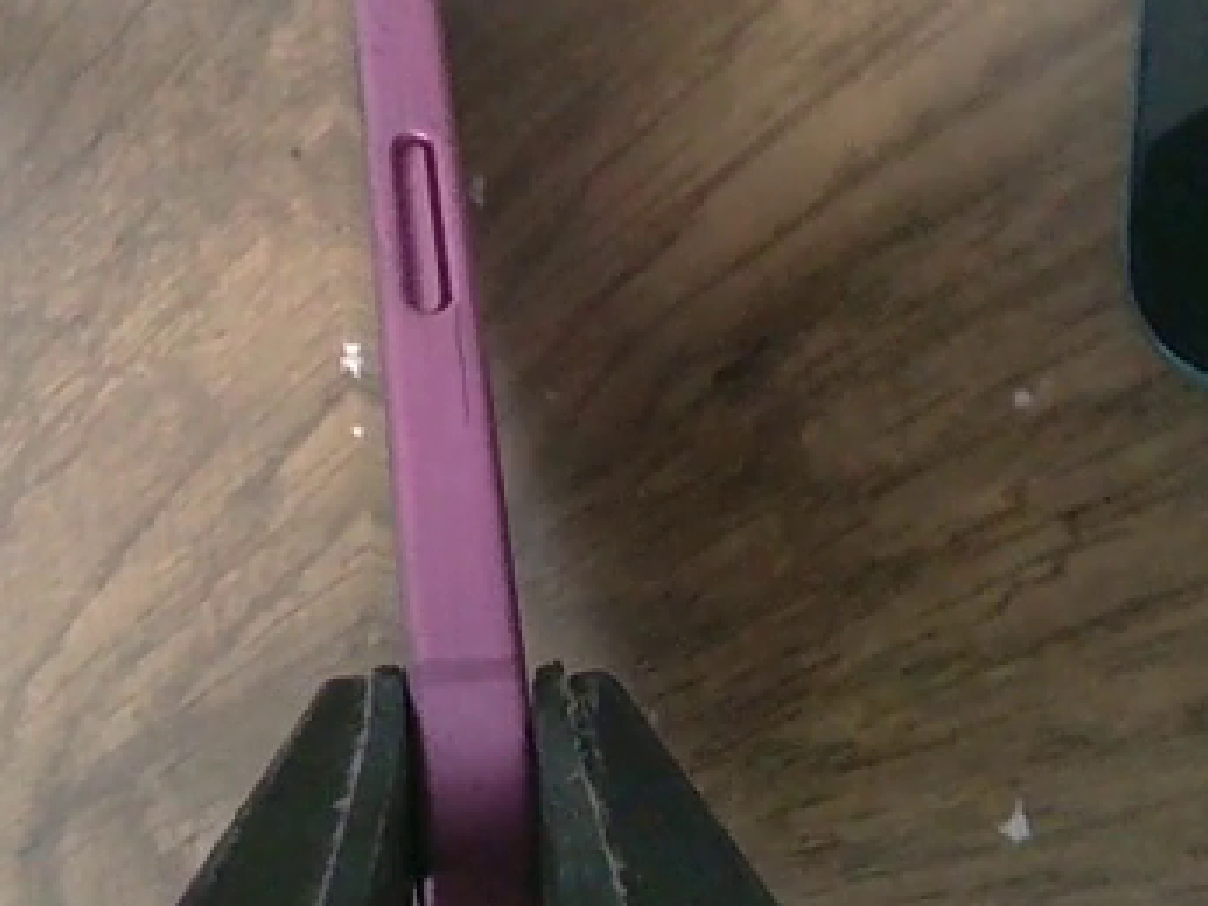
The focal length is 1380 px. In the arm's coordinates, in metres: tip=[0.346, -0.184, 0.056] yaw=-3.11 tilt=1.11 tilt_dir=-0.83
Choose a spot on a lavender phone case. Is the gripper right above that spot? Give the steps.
Lavender phone case: pixel (456, 568)
Spot straight below the gripper: (901, 737)
Offset right in the picture ≈ 0.008 m (as if seen from straight overhead; perspective puts the point's pixel left of the landing spot)
Offset up in the picture ≈ 0.012 m
Picture right, in the arm's axes = (cos(yaw), sin(yaw)) = (cos(-3.11), sin(-3.11)) = (-1.000, -0.032)
Picture up, in the arm's axes = (-sin(yaw), cos(yaw)) = (0.032, -1.000)
Move = offset right · picture right + offset up · picture up = 0.008 · (-1.000, -0.032) + 0.012 · (0.032, -1.000) = (-0.008, -0.012) m
Goal = tip + move = (0.346, -0.184) + (-0.008, -0.012) = (0.338, -0.196) m
Distance to move = √((-0.008)² + (-0.012)²) = 0.014 m
Lined up (within 0.02 m)? 0.014 < 0.02, so yes
